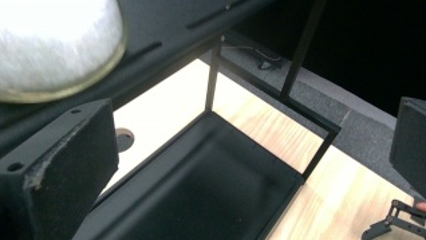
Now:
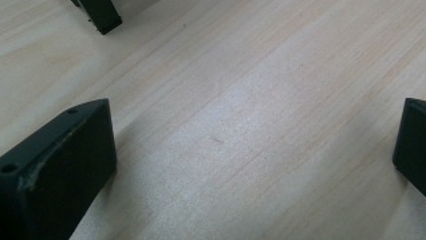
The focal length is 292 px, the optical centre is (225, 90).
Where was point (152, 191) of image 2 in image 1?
out of view
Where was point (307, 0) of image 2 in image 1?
out of view
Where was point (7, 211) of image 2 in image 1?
on the gripper
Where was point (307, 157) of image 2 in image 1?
out of view
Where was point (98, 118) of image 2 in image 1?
on the gripper
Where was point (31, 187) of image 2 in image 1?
on the gripper
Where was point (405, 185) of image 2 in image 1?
out of view
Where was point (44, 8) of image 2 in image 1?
out of view
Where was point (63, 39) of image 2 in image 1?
out of view
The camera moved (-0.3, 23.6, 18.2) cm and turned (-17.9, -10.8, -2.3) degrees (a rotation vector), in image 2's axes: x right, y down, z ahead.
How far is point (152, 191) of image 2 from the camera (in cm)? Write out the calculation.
In image 1: out of view, so can't triangulate
Depth by eye ≈ 10.9 cm
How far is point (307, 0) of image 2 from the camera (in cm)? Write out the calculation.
In image 1: out of view, so can't triangulate
Depth by eye ≈ 15.2 cm
